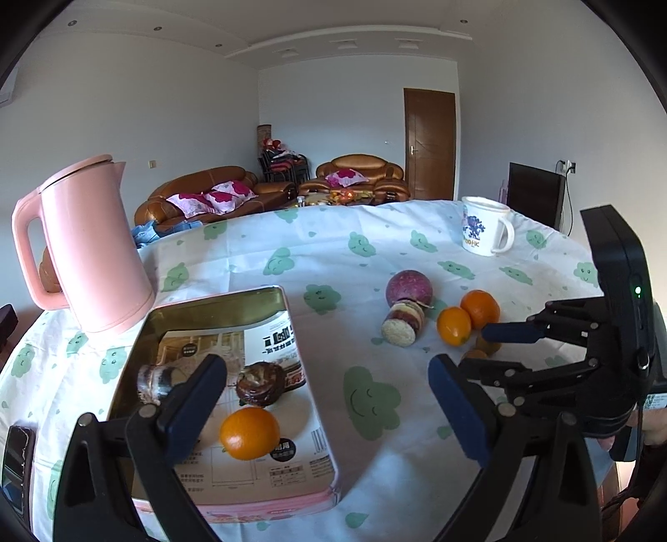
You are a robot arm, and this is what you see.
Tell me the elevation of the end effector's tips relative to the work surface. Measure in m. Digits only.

0.08

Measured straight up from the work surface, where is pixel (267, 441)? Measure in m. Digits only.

0.03

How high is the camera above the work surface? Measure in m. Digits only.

0.17

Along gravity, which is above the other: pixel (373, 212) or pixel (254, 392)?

pixel (373, 212)

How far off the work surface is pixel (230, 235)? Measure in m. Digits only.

0.04

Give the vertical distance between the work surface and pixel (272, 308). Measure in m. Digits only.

0.02

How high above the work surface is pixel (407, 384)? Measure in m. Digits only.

0.00

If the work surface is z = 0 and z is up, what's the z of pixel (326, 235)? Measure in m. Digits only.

0.02

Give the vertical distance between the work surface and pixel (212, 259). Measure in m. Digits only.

0.02

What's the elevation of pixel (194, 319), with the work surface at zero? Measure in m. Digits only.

0.02

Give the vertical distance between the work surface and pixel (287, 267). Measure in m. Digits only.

0.00

